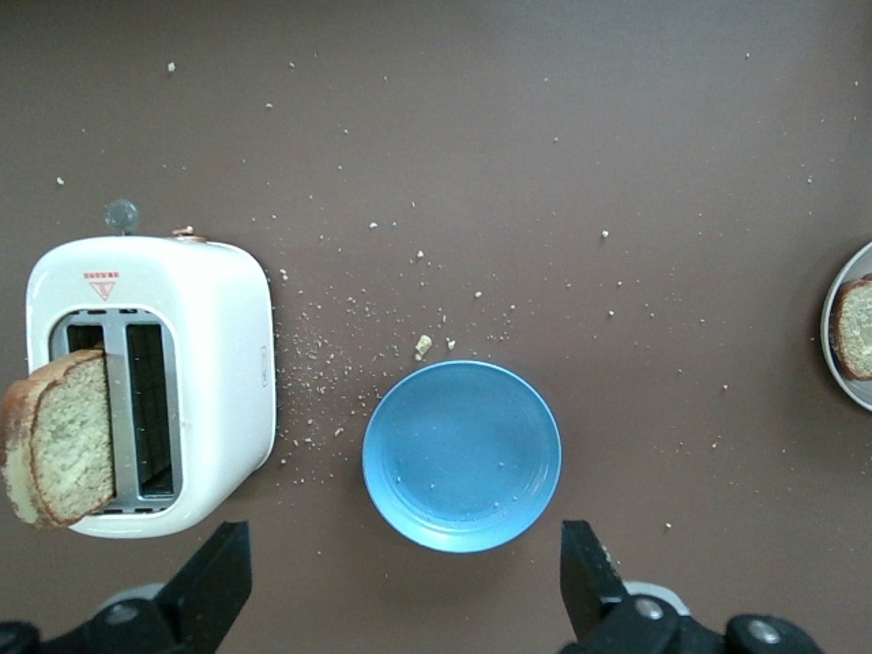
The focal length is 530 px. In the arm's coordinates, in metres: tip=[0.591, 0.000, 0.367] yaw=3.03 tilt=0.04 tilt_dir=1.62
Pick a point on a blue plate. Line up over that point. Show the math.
Blue plate: at (461, 443)
Where the gripper would land: (428, 347)
Gap right in the picture ≈ 0.032 m
Gap up in the picture ≈ -0.098 m
Picture right, in the arm's axes = (cos(yaw), sin(yaw)) = (cos(3.03), sin(3.03)) = (-0.994, 0.111)
Picture up, in the arm's axes = (-sin(yaw), cos(yaw)) = (-0.111, -0.994)
Move = gap right * picture right + gap up * picture up = 0.032 * (-0.994, 0.111) + (-0.098) * (-0.111, -0.994) = (-0.021, 0.101) m
Target = tip + move = (0.591, 0.000) + (-0.021, 0.101) = (0.570, 0.101) m
Distance to move = sqrt((-0.021)^2 + 0.101^2) = 0.103 m
Lined up already (within 0.02 m)? 0.103 >= 0.02, so no
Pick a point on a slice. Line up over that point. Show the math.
Slice: at (56, 432)
Where the gripper would land: (428, 347)
Gap right in the picture ≈ -0.230 m
Gap up in the picture ≈ -0.017 m
Picture right, in the arm's axes = (cos(yaw), sin(yaw)) = (cos(3.03), sin(3.03)) = (-0.994, 0.111)
Picture up, in the arm's axes = (-sin(yaw), cos(yaw)) = (-0.111, -0.994)
Move = gap right * picture right + gap up * picture up = -0.230 * (-0.994, 0.111) + (-0.017) * (-0.111, -0.994) = (0.231, -0.009) m
Target = tip + move = (0.591, 0.000) + (0.231, -0.009) = (0.822, -0.009) m
Distance to move = sqrt(0.231^2 + (-0.009)^2) = 0.231 m
Lined up already (within 0.02 m)? 0.231 >= 0.02, so no
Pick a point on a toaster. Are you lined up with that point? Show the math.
Toaster: at (177, 307)
Where the gripper would land: (428, 347)
Gap right in the picture ≈ -0.169 m
Gap up in the picture ≈ 0.057 m
Picture right, in the arm's axes = (cos(yaw), sin(yaw)) = (cos(3.03), sin(3.03)) = (-0.994, 0.111)
Picture up, in the arm's axes = (-sin(yaw), cos(yaw)) = (-0.111, -0.994)
Move = gap right * picture right + gap up * picture up = -0.169 * (-0.994, 0.111) + 0.057 * (-0.111, -0.994) = (0.162, -0.075) m
Target = tip + move = (0.591, 0.000) + (0.162, -0.075) = (0.753, -0.075) m
Distance to move = sqrt(0.162^2 + (-0.075)^2) = 0.179 m
Lined up (within 0.02 m)? 0.179 >= 0.02, so no
